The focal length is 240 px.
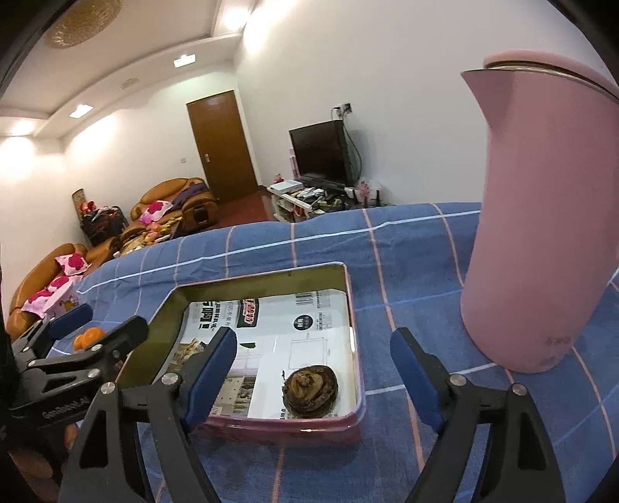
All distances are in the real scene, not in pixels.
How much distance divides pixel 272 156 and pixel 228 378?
11.002 feet

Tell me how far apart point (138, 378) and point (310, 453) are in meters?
0.165

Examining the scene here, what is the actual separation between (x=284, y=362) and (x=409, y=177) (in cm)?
123.7

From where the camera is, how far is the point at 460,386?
0.061 m

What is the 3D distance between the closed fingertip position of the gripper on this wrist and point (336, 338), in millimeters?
83

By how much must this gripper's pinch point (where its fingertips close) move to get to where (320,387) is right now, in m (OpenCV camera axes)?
(0.004, 0.042, 0.012)

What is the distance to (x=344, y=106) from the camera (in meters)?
1.308

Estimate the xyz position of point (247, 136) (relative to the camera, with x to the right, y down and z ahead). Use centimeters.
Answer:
(-118.9, -238.0, 375.8)

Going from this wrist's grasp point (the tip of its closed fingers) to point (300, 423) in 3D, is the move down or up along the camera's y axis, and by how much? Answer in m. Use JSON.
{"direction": "down", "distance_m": 0.044}

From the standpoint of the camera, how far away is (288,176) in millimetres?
2808

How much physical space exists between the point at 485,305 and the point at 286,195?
1.922 m

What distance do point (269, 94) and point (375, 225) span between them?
291.5 centimetres

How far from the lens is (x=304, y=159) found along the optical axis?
6.081ft

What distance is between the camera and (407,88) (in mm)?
845

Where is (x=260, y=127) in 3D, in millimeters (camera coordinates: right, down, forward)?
(-777, -2071, 3063)

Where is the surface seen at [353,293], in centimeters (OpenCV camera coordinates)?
(4.4, 2.9, 24.6)

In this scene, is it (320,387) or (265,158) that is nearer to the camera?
(320,387)

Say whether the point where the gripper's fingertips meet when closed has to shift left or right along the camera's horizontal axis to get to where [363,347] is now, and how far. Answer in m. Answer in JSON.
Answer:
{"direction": "right", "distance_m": 0.043}

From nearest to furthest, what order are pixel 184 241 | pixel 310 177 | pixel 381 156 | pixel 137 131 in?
pixel 184 241 < pixel 381 156 < pixel 310 177 < pixel 137 131

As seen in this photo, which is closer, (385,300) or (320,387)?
(320,387)

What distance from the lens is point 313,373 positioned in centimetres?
15.3

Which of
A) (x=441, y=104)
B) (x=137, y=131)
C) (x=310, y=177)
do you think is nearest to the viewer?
(x=441, y=104)

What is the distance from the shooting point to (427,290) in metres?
0.227

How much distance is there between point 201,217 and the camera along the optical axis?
9.832ft

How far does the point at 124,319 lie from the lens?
28.8cm

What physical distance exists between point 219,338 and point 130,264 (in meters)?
0.379

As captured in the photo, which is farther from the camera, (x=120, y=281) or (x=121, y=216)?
(x=121, y=216)
